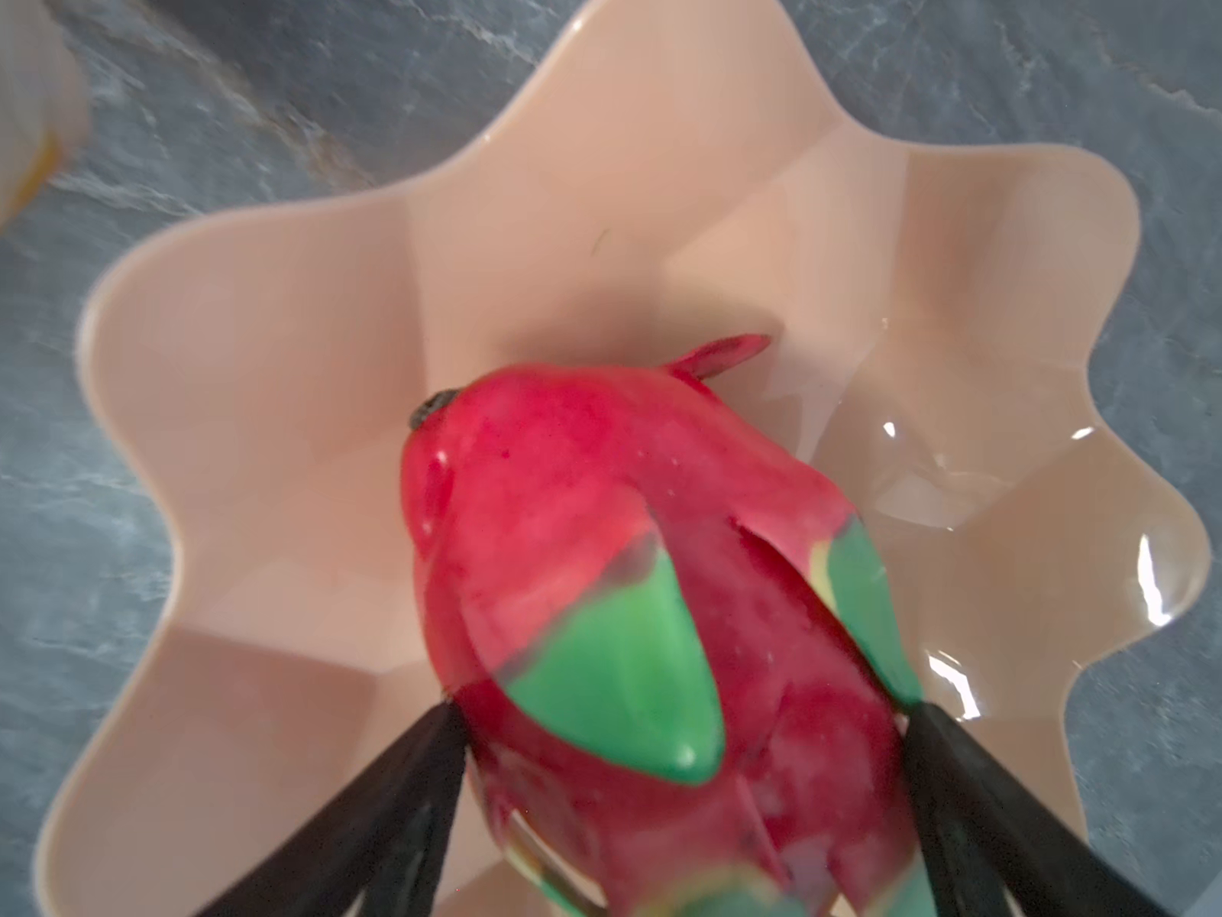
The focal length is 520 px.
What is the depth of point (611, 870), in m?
0.07
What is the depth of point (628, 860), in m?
0.07
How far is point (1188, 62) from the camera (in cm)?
18.9
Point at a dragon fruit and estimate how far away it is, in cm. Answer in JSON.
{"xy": [575, 516], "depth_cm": 7.3}
